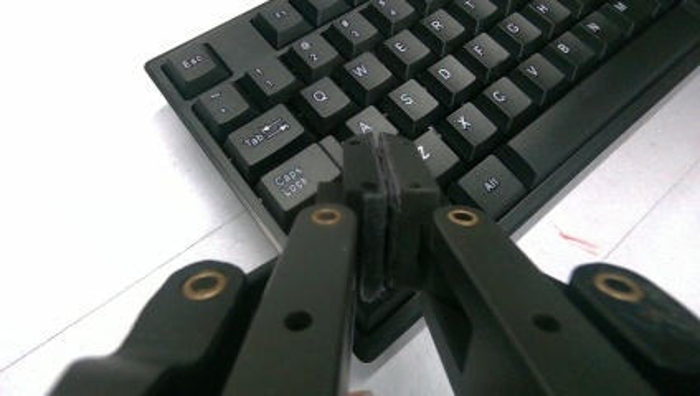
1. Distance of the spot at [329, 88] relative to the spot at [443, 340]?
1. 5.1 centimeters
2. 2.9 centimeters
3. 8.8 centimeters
3.
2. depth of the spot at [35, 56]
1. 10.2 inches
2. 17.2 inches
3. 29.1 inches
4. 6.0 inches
4.
